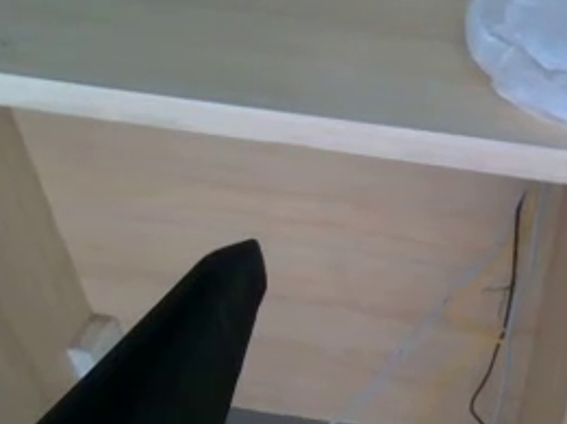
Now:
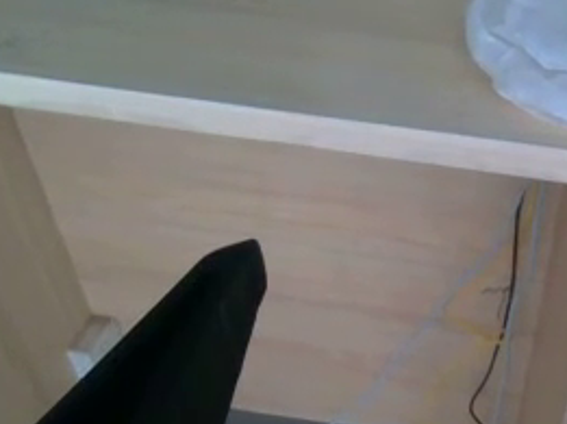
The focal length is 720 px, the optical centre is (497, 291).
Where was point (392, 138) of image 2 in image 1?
[391, 138]
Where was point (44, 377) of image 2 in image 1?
[45, 376]
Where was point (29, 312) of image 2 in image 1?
[28, 310]
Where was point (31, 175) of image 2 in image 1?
[30, 173]
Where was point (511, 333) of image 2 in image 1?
[511, 332]
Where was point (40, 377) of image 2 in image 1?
[40, 376]
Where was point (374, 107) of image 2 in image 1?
[373, 107]
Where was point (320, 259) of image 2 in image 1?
[320, 258]
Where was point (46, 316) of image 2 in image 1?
[46, 315]
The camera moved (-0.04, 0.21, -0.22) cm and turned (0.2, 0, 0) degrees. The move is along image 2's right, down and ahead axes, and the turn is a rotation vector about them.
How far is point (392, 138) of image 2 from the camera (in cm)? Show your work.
In image 1: (391, 138)
Lens distortion: small
Without the rotation = (391, 138) rotated by (-0.2, 0, 0) degrees = (391, 141)
Disparity in y = 141 - 138 = 3 px, too small to triangulate
Estimated depth ≈ 33.2 cm
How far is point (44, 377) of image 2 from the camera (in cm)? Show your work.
In image 1: (45, 376)
Lens distortion: too large to triangulate
Estimated depth ≈ 107.3 cm
